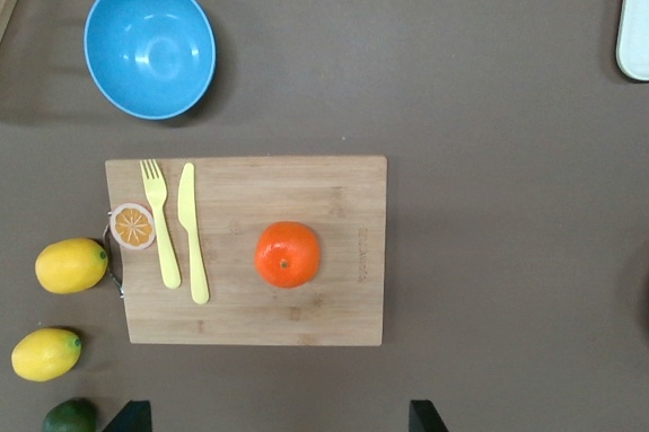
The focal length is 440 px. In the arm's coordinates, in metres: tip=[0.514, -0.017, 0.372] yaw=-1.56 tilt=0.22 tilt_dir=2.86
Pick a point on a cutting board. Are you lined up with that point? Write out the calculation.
Cutting board: pixel (334, 194)
Going straight down, the gripper lands at: (319, 206)
Error right in the image ≈ 0.017 m
Error up in the image ≈ 0.015 m
Image right, in the arm's axes = (cos(yaw), sin(yaw)) = (cos(-1.56), sin(-1.56)) = (0.011, -1.000)
Image up, in the arm's axes = (-sin(yaw), cos(yaw)) = (1.000, 0.011)
Move = error right * image right + error up * image up = 0.017 * (0.011, -1.000) + 0.015 * (1.000, 0.011) = (0.015, -0.017) m
Goal = tip + move = (0.514, -0.017) + (0.015, -0.017) = (0.529, -0.034) m
Length of the move = sqrt(0.015^2 + (-0.017)^2) = 0.023 m
Lined up (within 0.02 m)? 0.023 >= 0.02, so no
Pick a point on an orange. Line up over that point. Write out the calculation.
Orange: pixel (287, 259)
Going straight down, the gripper lands at: (319, 206)
Error right in the image ≈ -0.033 m
Error up in the image ≈ -0.046 m
Image right, in the arm's axes = (cos(yaw), sin(yaw)) = (cos(-1.56), sin(-1.56)) = (0.011, -1.000)
Image up, in the arm's axes = (-sin(yaw), cos(yaw)) = (1.000, 0.011)
Move = error right * image right + error up * image up = -0.033 * (0.011, -1.000) + (-0.046) * (1.000, 0.011) = (-0.046, 0.032) m
Goal = tip + move = (0.514, -0.017) + (-0.046, 0.032) = (0.468, 0.015) m
Length of the move = sqrt((-0.046)^2 + 0.032^2) = 0.056 m
Lined up before the move (within 0.02 m)? 0.056 >= 0.02, so no
